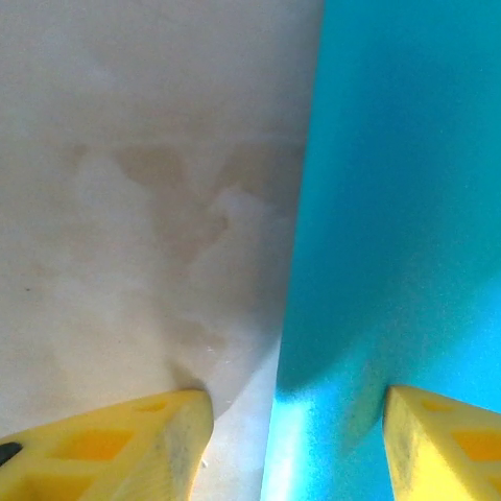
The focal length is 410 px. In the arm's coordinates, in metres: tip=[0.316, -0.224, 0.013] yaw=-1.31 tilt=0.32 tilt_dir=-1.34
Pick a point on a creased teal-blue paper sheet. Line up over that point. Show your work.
Creased teal-blue paper sheet: pixel (467, 166)
Spot straight below the gripper: (290, 402)
Gap right in the picture ~ 0.036 m
Gap up in the picture ~ 0.053 m
Picture right, in the arm's axes = (cos(yaw), sin(yaw)) = (cos(-1.31), sin(-1.31)) = (0.258, -0.966)
Picture up, in the arm's axes = (-sin(yaw), cos(yaw)) = (0.966, 0.258)
Move = gap right * picture right + gap up * picture up = 0.036 * (0.258, -0.966) + 0.053 * (0.966, 0.258) = (0.060, -0.021) m
New position = tip + move = (0.316, -0.224) + (0.060, -0.021) = (0.376, -0.245) m
Distance to move = sqrt(0.060**2 + (-0.021)**2) = 0.064 m
Lined up already (within 0.02 m)? 0.064 >= 0.02, so no
